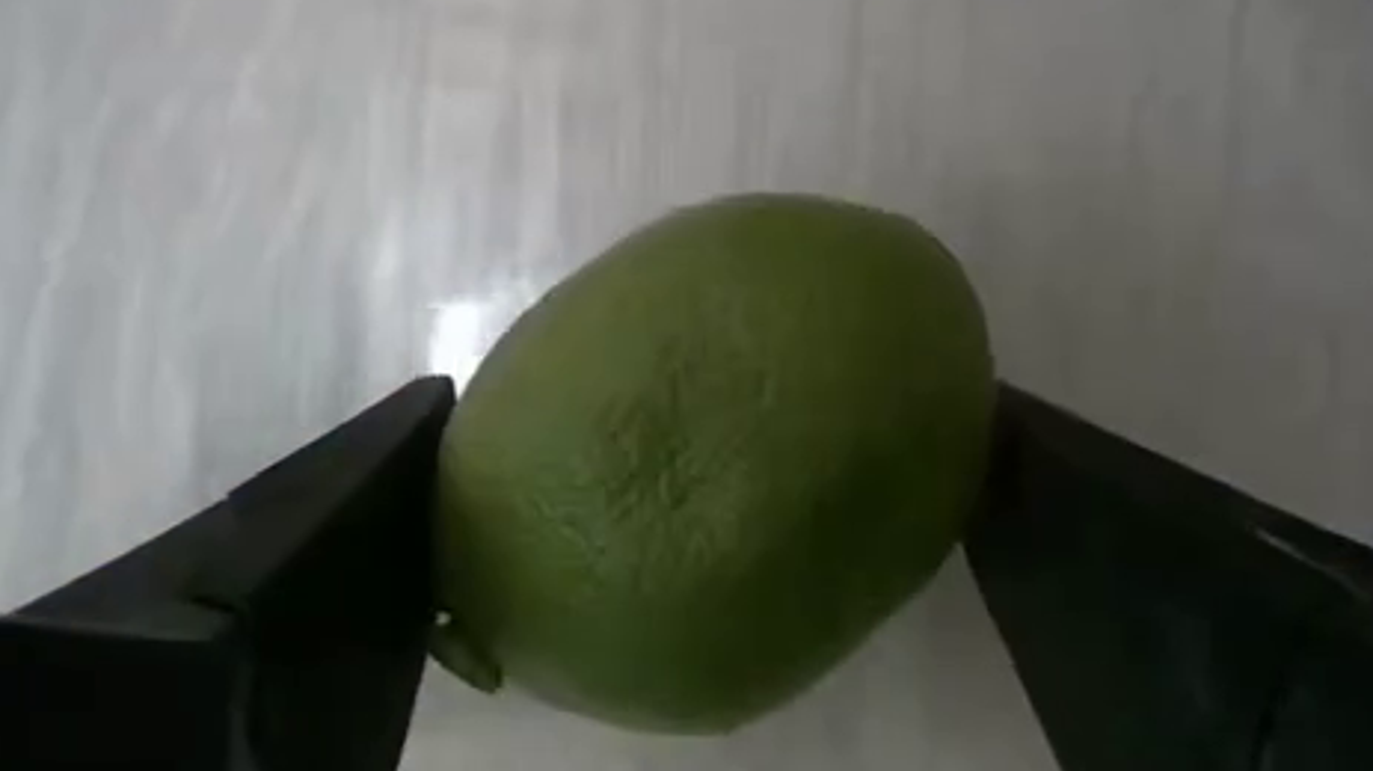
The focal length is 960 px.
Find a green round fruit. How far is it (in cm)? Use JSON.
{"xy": [713, 452], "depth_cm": 7.8}
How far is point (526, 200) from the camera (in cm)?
12.8
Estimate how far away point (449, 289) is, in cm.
12.7
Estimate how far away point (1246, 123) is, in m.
0.122
